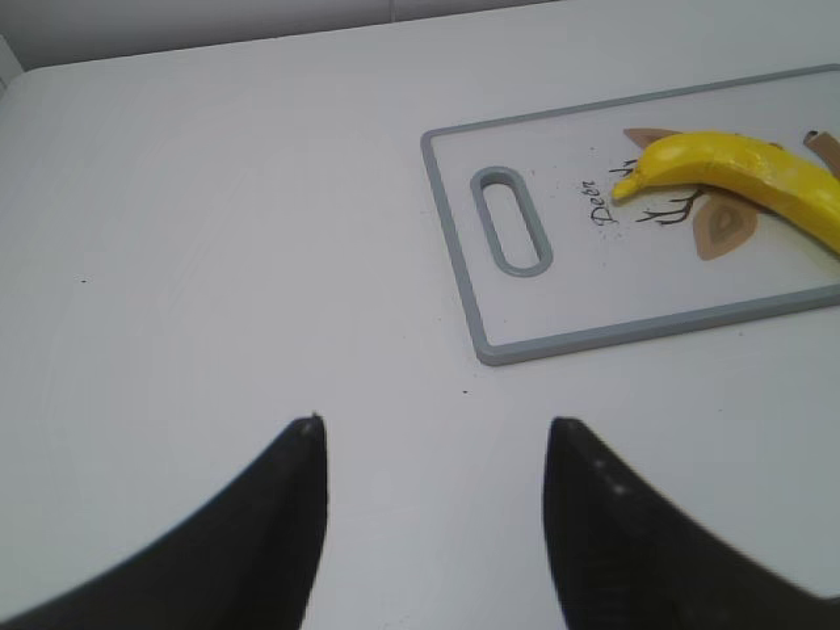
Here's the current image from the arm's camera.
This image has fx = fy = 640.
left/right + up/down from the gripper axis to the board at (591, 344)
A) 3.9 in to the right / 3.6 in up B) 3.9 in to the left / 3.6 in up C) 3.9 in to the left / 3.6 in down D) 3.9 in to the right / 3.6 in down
D
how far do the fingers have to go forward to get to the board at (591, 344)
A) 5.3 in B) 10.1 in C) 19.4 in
B
